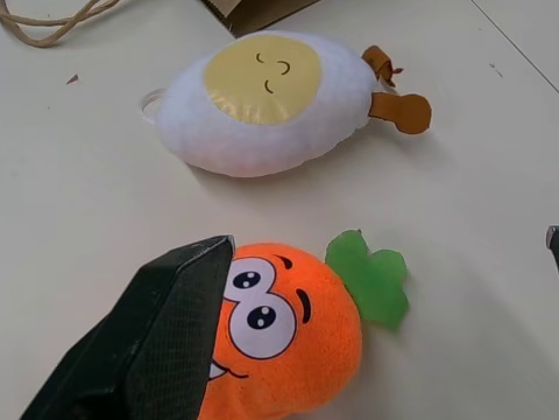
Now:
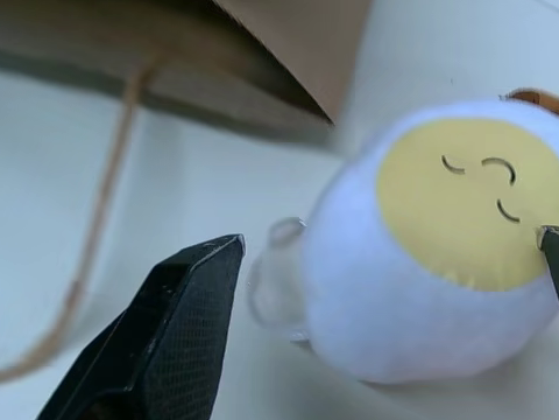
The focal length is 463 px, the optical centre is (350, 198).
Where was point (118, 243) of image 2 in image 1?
[95, 65]
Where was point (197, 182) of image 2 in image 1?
[155, 48]
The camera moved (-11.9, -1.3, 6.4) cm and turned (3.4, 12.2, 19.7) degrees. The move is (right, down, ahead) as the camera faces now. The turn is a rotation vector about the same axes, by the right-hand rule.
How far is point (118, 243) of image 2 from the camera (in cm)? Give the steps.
Same point in image 1: (95, 65)
Lens distortion: small
With the camera's turn undone = (95, 65) rotated by (-3.4, -12.2, -19.7) degrees = (-80, 200)
Parallax in x = -80 - 118 = -198 px
Pixels from centre = -80 - 350 = -430 px
Depth = (focal length * move right - pixels from centre * move ahead) / parallax = (463 * (-11.9) - (-430) * 6.4) / (-198) = (-5509.7 - (-2752)) / (-198) = -2757.7 / (-198) = 13.9 cm
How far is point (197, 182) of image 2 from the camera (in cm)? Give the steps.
Same point in image 1: (155, 48)
Lens distortion: small
With the camera's turn undone = (155, 48) rotated by (-3.4, -12.2, -19.7) degrees = (-11, 160)
Parallax in x = -11 - 197 = -208 px
Pixels from centre = -11 - 350 = -361 px
Depth = (focal length * move right - pixels from centre * move ahead) / parallax = (463 * (-11.9) - (-361) * 6.4) / (-208) = (-5509.7 - (-2310.4)) / (-208) = -3199.3 / (-208) = 15.4 cm
